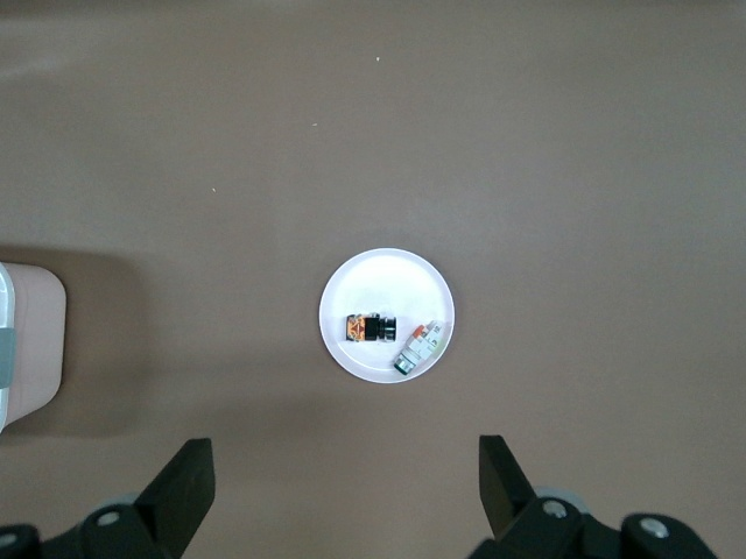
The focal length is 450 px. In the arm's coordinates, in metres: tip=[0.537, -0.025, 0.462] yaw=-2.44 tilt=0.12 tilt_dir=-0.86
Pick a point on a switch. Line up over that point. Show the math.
Switch: at (373, 331)
Going straight down, the gripper lands at: (365, 328)
Error right in the picture ≈ 0.010 m
Error up in the picture ≈ -0.003 m
Picture right, in the arm's axes = (cos(yaw), sin(yaw)) = (cos(-2.44), sin(-2.44)) = (-0.764, -0.645)
Picture up, in the arm's axes = (-sin(yaw), cos(yaw)) = (0.645, -0.764)
Move = error right * picture right + error up * picture up = 0.010 * (-0.764, -0.645) + (-0.003) * (0.645, -0.764) = (-0.010, -0.004) m
New position = tip + move = (0.537, -0.025) + (-0.010, -0.004) = (0.527, -0.029) m
Length of the move = sqrt((-0.010)^2 + (-0.004)^2) = 0.011 m
Lined up already (within 0.02 m)? 0.011 < 0.02, so yes
